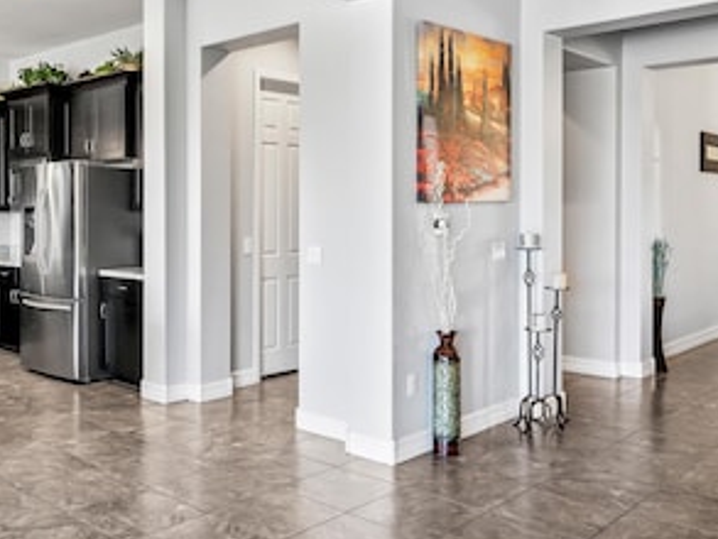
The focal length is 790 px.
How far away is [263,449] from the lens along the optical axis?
14.9 feet

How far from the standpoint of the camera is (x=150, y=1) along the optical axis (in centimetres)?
558

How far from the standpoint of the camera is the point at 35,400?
5623 mm

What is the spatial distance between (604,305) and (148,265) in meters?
3.71

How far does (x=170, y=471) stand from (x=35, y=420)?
4.93ft

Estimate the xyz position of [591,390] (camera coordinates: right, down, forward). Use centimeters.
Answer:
(173, 90, 619)

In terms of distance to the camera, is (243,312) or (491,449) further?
(243,312)

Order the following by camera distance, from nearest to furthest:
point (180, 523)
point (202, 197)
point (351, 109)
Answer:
1. point (180, 523)
2. point (351, 109)
3. point (202, 197)

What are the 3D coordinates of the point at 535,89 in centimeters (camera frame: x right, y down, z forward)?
(114, -118, 521)

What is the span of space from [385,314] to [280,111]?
8.49 ft

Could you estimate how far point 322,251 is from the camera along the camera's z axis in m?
4.75

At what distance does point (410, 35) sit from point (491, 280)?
1626 millimetres

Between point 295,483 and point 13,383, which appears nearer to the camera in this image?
point 295,483

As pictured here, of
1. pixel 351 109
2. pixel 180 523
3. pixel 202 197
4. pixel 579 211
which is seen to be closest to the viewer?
pixel 180 523

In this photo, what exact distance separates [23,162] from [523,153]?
4.64 metres

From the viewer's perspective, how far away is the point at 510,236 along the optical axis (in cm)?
520

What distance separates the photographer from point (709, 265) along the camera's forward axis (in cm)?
863

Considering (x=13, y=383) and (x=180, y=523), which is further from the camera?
(x=13, y=383)

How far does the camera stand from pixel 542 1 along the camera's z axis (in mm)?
5140

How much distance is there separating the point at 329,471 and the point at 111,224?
3.10 meters

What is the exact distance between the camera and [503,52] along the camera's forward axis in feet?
16.6

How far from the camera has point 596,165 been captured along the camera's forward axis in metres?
6.72

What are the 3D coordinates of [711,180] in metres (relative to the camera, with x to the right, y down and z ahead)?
(3.71, -0.97, 8.69)
